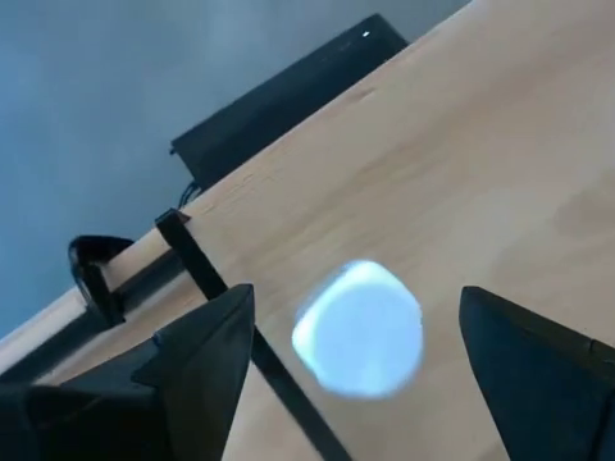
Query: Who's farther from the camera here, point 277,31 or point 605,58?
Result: Point 277,31 is the farther one.
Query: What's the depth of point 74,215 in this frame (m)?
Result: I'd say 1.25 m.
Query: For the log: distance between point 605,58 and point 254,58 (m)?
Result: Roughly 1.17 m.
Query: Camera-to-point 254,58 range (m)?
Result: The depth is 1.27 m.
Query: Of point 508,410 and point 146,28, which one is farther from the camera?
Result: Looks like point 146,28.
